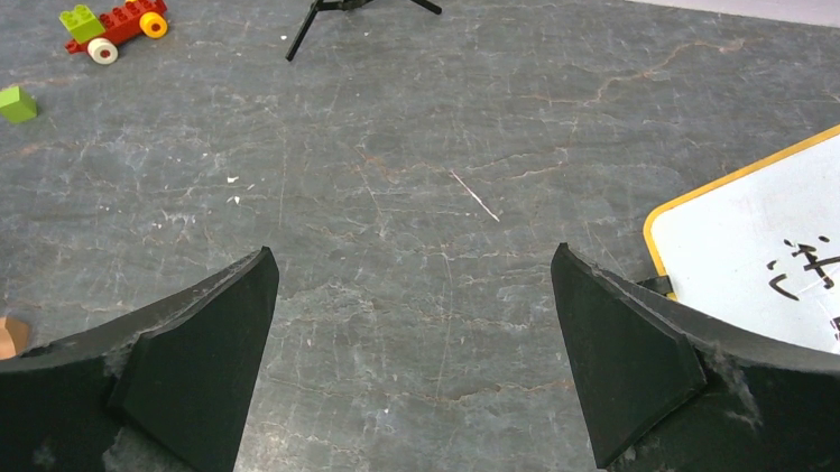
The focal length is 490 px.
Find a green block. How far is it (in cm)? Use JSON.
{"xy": [14, 102], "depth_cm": 50.0}
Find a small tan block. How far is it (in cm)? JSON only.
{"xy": [0, 334], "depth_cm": 37.2}
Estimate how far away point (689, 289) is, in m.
0.350
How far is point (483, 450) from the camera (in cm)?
33.0
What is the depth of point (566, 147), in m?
0.461
